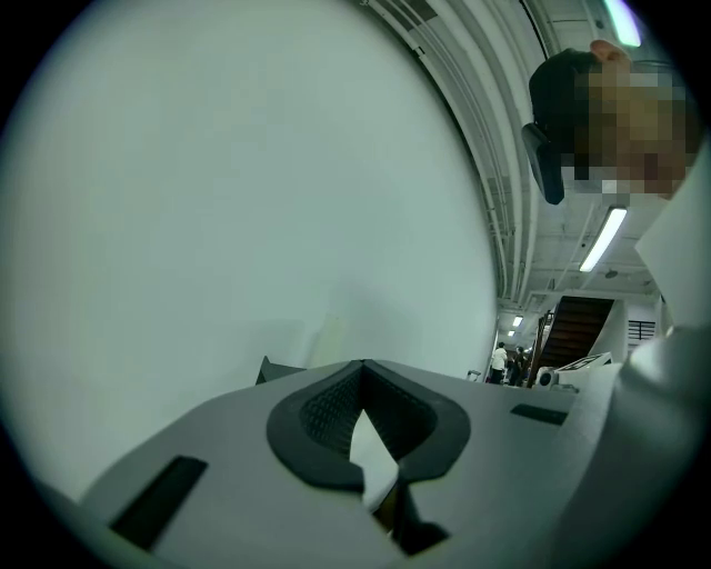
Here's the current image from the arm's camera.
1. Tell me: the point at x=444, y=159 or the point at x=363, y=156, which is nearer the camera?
the point at x=363, y=156
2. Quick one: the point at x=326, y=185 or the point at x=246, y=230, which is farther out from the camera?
the point at x=326, y=185
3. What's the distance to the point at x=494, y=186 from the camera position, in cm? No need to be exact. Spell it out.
one hundred fifteen centimetres
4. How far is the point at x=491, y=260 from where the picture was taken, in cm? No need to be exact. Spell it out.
one hundred seventy-nine centimetres
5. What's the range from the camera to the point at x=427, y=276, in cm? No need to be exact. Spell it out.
fifty-one centimetres
